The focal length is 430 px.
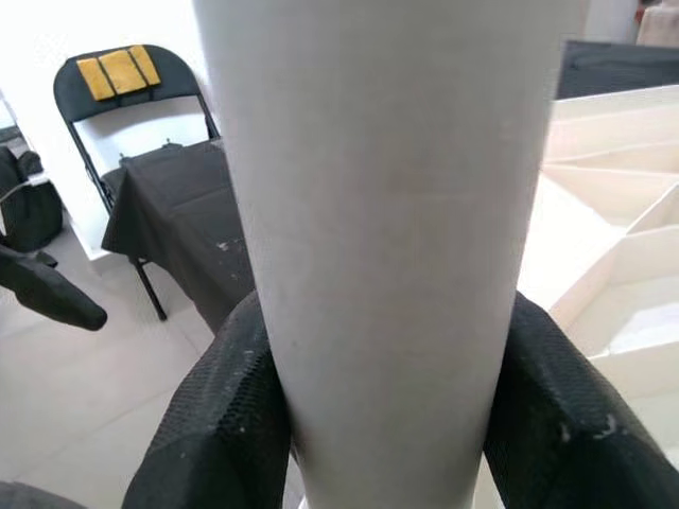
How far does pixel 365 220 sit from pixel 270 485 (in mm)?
45

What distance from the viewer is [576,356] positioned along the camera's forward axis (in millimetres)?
63

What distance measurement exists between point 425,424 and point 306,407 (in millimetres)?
17

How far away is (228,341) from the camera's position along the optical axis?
0.07 meters

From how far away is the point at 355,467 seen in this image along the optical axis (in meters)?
0.07

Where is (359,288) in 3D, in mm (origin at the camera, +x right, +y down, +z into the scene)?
(2, 5, 52)

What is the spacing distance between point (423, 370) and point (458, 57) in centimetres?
3.7

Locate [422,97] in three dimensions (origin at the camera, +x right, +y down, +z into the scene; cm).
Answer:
(0.8, -1.6, 4.5)

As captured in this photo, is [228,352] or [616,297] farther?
[616,297]

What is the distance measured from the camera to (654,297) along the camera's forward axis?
0.22 m

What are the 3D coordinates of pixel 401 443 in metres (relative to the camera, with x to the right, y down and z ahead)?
(0.009, 0.028, 0.062)

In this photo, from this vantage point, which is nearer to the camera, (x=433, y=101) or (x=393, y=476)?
(x=433, y=101)

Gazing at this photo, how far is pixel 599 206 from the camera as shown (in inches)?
11.05

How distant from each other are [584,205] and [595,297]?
0.09 meters

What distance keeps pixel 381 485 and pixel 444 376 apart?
0.079 ft

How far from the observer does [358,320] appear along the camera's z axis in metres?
0.05

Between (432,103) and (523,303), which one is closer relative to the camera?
(432,103)

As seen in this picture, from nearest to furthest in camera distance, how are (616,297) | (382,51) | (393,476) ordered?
(382,51), (393,476), (616,297)

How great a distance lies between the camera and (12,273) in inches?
9.54

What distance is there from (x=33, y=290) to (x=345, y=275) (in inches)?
9.86

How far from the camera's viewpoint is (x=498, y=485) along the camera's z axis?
0.07 m

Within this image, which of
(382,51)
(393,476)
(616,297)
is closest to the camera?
(382,51)

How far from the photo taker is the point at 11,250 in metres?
0.25
